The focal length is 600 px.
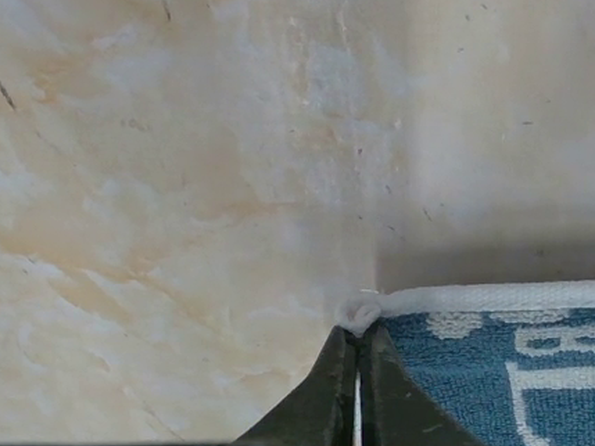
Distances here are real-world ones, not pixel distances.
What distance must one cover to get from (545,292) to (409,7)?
0.231 feet

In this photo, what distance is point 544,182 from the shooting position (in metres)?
0.128

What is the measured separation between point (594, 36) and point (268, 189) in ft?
0.267

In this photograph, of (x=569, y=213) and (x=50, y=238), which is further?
(x=50, y=238)

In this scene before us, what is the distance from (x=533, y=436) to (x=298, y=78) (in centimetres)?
11.2

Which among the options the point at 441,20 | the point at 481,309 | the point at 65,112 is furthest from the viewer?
the point at 65,112

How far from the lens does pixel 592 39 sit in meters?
0.111

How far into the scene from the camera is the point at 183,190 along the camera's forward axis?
0.164 m

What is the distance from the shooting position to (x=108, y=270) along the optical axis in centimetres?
18.9

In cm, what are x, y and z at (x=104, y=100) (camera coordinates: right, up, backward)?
(-4.8, 3.0, -15.8)

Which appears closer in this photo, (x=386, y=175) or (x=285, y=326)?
(x=386, y=175)

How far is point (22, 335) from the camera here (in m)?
0.222

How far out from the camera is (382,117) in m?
0.134

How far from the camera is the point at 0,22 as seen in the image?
156mm

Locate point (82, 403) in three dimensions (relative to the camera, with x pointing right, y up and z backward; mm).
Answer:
(-82, -70, -234)

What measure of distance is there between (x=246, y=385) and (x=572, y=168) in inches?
4.87

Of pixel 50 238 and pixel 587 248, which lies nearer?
pixel 587 248

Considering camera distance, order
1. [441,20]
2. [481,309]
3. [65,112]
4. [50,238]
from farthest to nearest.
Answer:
1. [50,238]
2. [65,112]
3. [481,309]
4. [441,20]

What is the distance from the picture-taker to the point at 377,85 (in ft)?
0.428

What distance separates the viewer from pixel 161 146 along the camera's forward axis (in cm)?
15.8

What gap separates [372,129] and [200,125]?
0.142 feet

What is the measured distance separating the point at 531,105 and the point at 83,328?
0.161 metres

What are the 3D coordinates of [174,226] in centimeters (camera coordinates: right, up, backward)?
(-3.4, -0.1, -17.1)
